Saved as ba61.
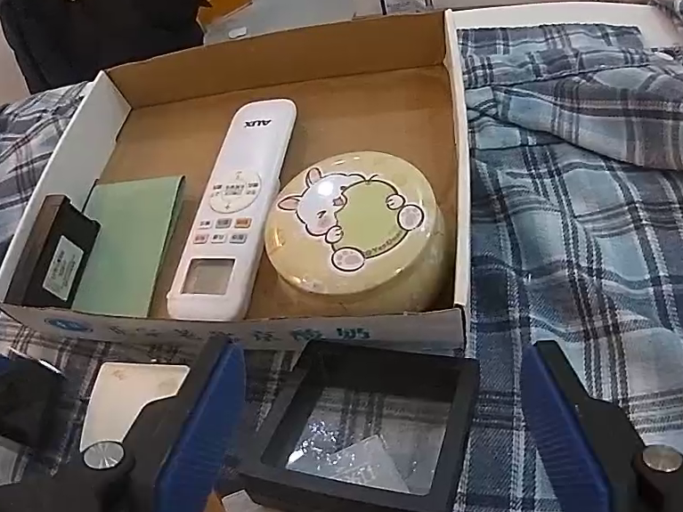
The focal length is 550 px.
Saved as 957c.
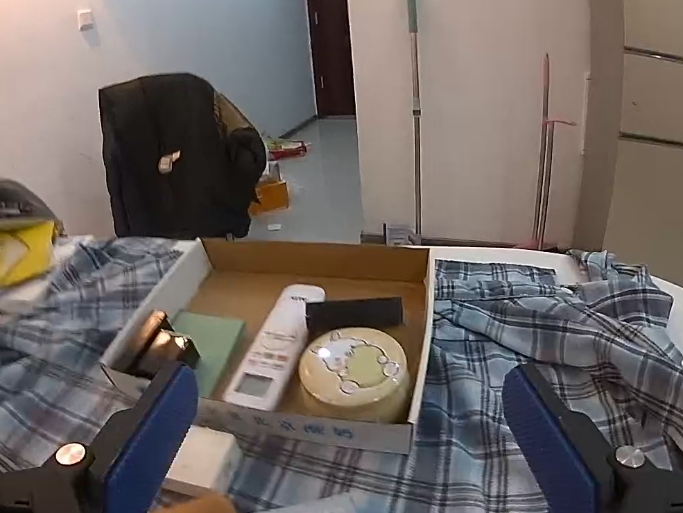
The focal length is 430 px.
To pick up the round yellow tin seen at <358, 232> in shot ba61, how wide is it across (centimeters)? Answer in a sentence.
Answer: The round yellow tin seen at <358, 232> in shot ba61 is roughly 7 cm across.
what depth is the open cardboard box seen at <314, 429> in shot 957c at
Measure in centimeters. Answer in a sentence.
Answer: The open cardboard box seen at <314, 429> in shot 957c sits 25 cm from the camera.
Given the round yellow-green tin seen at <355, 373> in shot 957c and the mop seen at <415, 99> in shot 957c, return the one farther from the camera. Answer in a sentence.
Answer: When the round yellow-green tin seen at <355, 373> in shot 957c and the mop seen at <415, 99> in shot 957c are compared by camera distance, the farther is the mop.
